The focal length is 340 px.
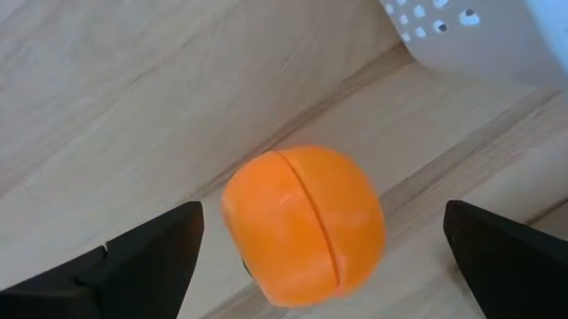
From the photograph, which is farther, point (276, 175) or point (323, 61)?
point (323, 61)

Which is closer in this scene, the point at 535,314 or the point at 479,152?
the point at 535,314

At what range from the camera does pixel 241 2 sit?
0.126 m

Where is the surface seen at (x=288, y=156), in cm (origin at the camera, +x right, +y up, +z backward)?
(0.2, 0.1, -10.9)

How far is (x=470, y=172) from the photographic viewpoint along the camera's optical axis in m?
0.139

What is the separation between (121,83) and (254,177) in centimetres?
6.9

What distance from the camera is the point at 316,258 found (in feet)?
0.318

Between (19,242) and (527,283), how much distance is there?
0.185m

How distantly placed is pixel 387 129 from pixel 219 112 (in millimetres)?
67

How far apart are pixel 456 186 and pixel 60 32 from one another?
16.7 cm

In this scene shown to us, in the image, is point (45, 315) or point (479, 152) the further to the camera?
point (479, 152)

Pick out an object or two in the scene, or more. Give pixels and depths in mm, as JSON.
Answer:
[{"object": "orange ball", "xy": [304, 225], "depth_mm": 96}]

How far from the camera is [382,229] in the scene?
0.105 metres

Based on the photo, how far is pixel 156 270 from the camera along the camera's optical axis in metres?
0.079

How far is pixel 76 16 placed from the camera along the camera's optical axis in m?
0.129

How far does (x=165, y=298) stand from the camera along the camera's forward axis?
8.4cm

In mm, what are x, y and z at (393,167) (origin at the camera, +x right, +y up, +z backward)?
(45, -3, -139)

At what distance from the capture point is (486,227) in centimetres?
8.6
